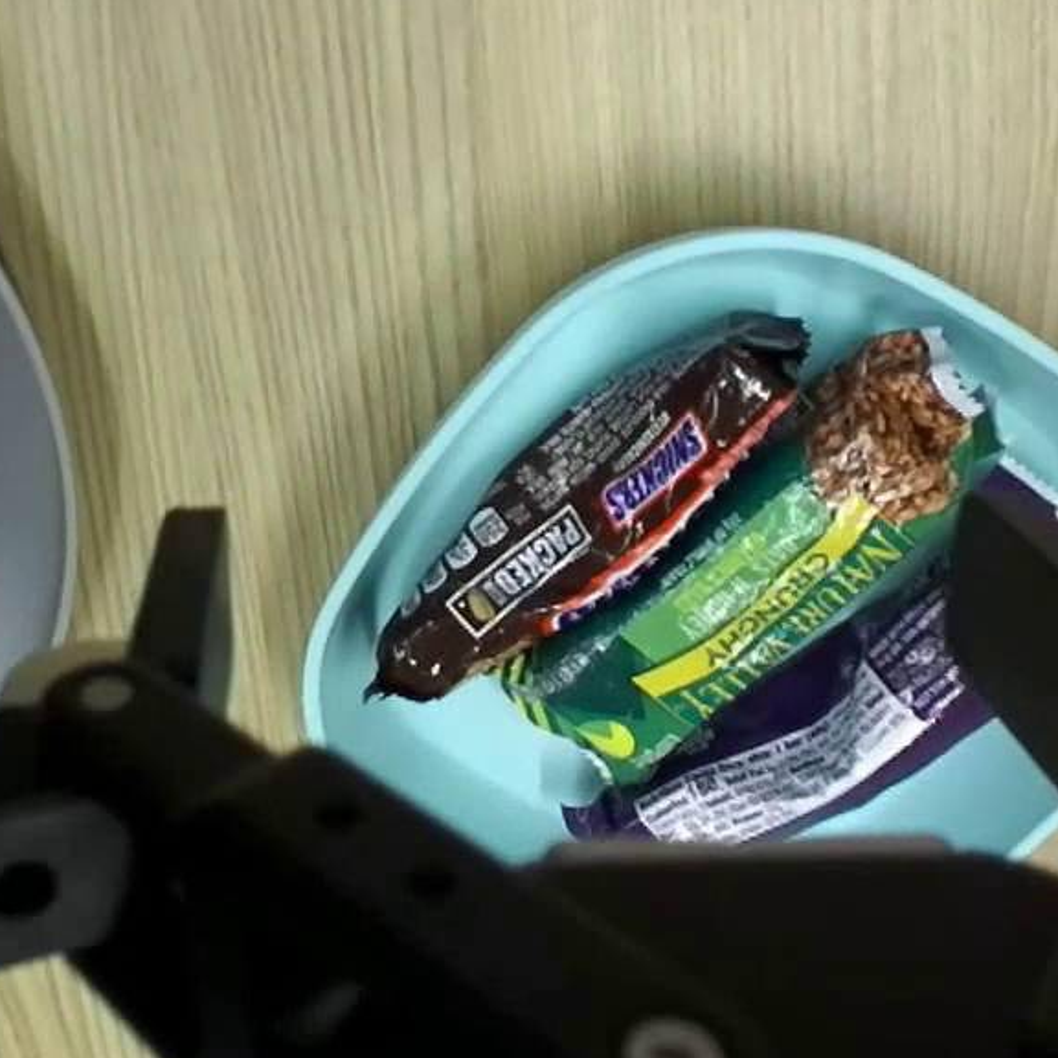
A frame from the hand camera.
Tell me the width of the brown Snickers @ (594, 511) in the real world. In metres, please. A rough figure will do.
0.04 metres
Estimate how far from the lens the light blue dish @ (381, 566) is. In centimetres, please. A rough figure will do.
32 centimetres
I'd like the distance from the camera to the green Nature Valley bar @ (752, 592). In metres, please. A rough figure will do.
0.30 metres
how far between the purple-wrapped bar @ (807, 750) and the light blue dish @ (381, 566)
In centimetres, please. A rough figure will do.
11 centimetres
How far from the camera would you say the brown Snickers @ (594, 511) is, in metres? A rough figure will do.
0.30 metres
